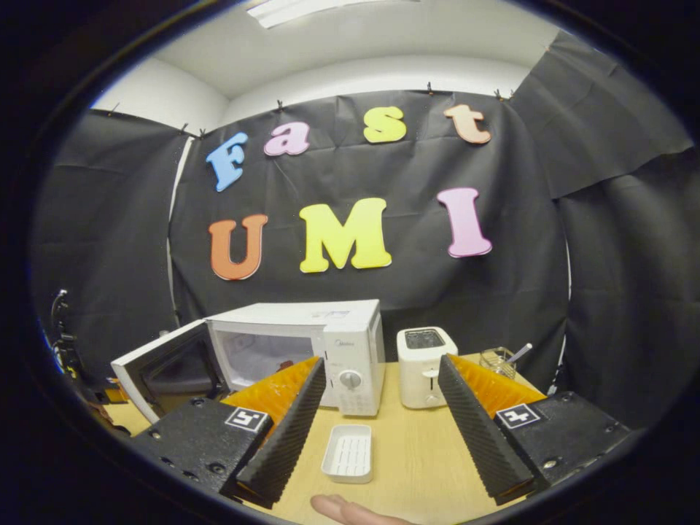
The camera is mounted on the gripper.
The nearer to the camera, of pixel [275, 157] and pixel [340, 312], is pixel [340, 312].
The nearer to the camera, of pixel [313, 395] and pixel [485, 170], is pixel [313, 395].
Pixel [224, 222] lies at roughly 94.5 centimeters from the camera.
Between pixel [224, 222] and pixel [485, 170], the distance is 114.1 centimeters.
